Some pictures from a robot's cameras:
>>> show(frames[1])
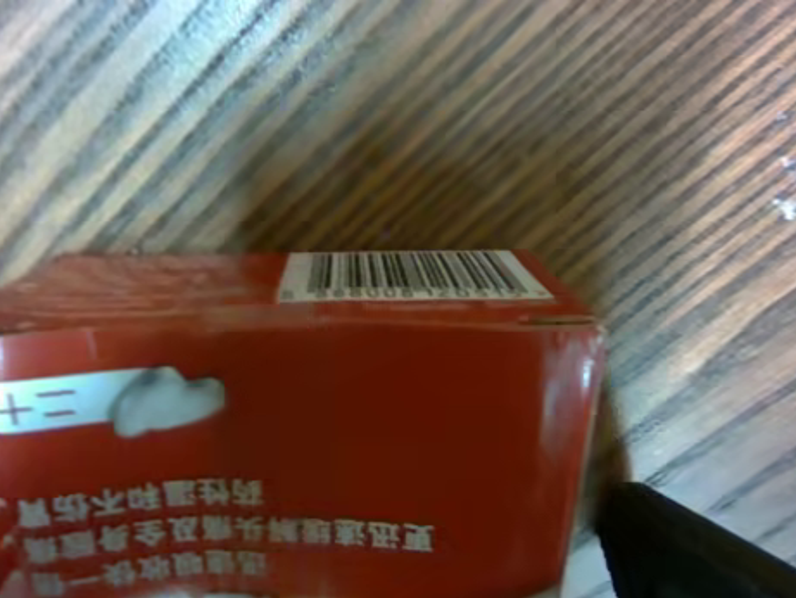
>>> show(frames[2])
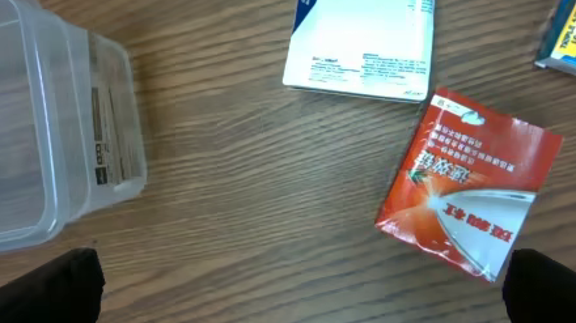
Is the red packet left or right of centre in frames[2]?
right

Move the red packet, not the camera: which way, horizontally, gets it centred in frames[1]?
right

